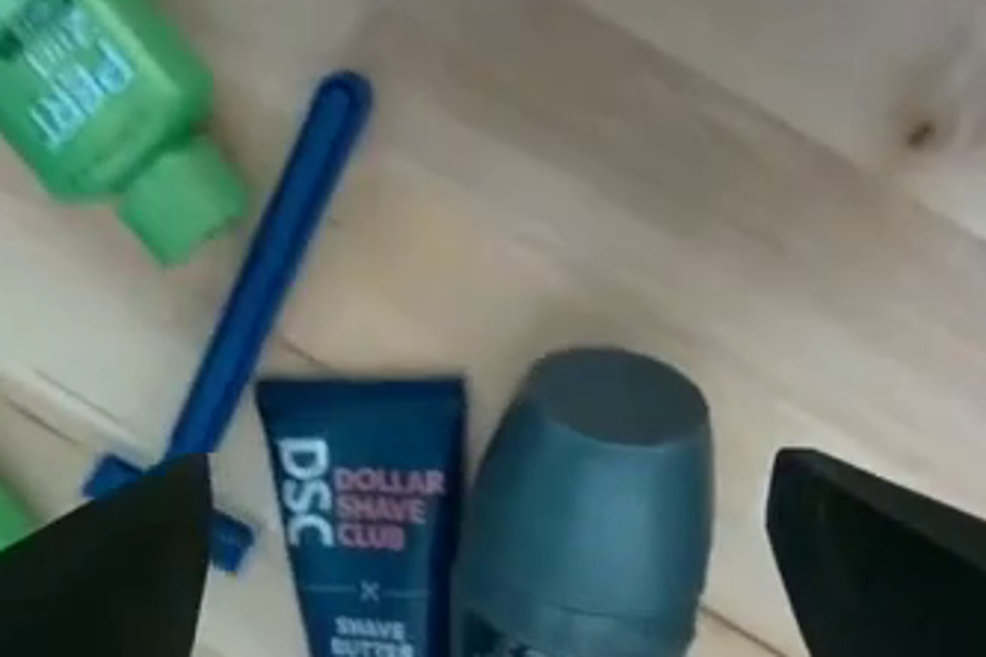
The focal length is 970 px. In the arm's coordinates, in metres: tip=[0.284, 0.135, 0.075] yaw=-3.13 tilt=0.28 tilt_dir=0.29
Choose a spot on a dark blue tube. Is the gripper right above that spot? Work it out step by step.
Dark blue tube: pixel (362, 590)
Going straight down, the gripper lands at: (595, 261)
Gap right in the picture ≈ -0.041 m
Gap up in the picture ≈ -0.072 m
Picture right, in the arm's axes = (cos(yaw), sin(yaw)) = (cos(-3.13), sin(-3.13)) = (-1.000, -0.012)
Picture up, in the arm's axes = (-sin(yaw), cos(yaw)) = (0.012, -1.000)
Move = gap right * picture right + gap up * picture up = -0.041 * (-1.000, -0.012) + (-0.072) * (0.012, -1.000) = (0.040, 0.072) m
Goal = tip + move = (0.284, 0.135) + (0.040, 0.072) = (0.324, 0.207) m
Distance to move = sqrt(0.040^2 + 0.072^2) = 0.082 m
Lined up (within 0.02 m)? 0.082 >= 0.02, so no
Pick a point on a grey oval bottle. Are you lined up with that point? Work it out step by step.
Grey oval bottle: pixel (581, 551)
Going straight down, the gripper lands at: (595, 261)
Gap right in the picture ≈ 0.006 m
Gap up in the picture ≈ -0.037 m
Picture right, in the arm's axes = (cos(yaw), sin(yaw)) = (cos(-3.13), sin(-3.13)) = (-1.000, -0.012)
Picture up, in the arm's axes = (-sin(yaw), cos(yaw)) = (0.012, -1.000)
Move = gap right * picture right + gap up * picture up = 0.006 * (-1.000, -0.012) + (-0.037) * (0.012, -1.000) = (-0.006, 0.037) m
Goal = tip + move = (0.284, 0.135) + (-0.006, 0.037) = (0.278, 0.172) m
Distance to move = sqrt((-0.006)^2 + 0.037^2) = 0.037 m
Lined up (within 0.02 m)? 0.037 >= 0.02, so no
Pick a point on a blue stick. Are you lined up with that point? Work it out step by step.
Blue stick: pixel (256, 258)
Going straight down, the gripper lands at: (595, 261)
Gap right in the picture ≈ -0.062 m
Gap up in the picture ≈ 0.000 m
Picture right, in the arm's axes = (cos(yaw), sin(yaw)) = (cos(-3.13), sin(-3.13)) = (-1.000, -0.012)
Picture up, in the arm's axes = (-sin(yaw), cos(yaw)) = (0.012, -1.000)
Move = gap right * picture right + gap up * picture up = -0.062 * (-1.000, -0.012) + 0.000 * (0.012, -1.000) = (0.062, 0.001) m
Goal = tip + move = (0.284, 0.135) + (0.062, 0.001) = (0.346, 0.136) m
Distance to move = sqrt(0.062^2 + 0.001^2) = 0.062 m
Lined up (within 0.02 m)? 0.062 >= 0.02, so no
